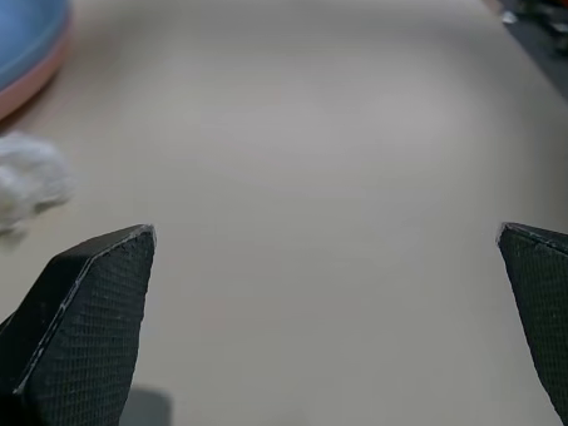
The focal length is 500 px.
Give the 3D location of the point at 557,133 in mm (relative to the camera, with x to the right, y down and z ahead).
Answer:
(130, -38, 235)

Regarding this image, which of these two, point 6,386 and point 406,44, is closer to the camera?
point 6,386

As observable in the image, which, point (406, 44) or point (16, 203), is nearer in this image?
point (16, 203)

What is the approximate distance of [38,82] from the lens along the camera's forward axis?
0.811 ft

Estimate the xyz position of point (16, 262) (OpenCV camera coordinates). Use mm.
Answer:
(-106, 20, 199)

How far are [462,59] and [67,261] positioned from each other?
0.259 metres

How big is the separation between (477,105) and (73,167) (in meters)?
0.198

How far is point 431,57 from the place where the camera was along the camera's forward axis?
27.9cm

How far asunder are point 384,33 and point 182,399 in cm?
23.6

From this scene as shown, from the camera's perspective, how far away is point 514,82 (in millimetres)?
262

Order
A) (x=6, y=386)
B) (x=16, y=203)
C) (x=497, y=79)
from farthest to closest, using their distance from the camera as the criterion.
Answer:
1. (x=497, y=79)
2. (x=16, y=203)
3. (x=6, y=386)

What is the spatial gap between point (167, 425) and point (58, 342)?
0.346 feet

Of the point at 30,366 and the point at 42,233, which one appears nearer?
the point at 30,366

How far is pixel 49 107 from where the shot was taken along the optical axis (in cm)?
25.8

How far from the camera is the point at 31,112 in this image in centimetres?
25.6

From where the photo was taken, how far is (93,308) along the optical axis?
0.072m

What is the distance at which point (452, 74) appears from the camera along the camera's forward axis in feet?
0.876

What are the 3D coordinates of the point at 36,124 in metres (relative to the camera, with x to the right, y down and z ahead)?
(-0.124, -0.045, 0.250)

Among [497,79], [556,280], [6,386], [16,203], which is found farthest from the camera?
[497,79]

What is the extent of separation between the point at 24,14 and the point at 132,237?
0.279 meters

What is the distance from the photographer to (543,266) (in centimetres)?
8.6

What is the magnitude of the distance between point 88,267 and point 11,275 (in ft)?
0.480

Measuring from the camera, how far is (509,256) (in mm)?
98
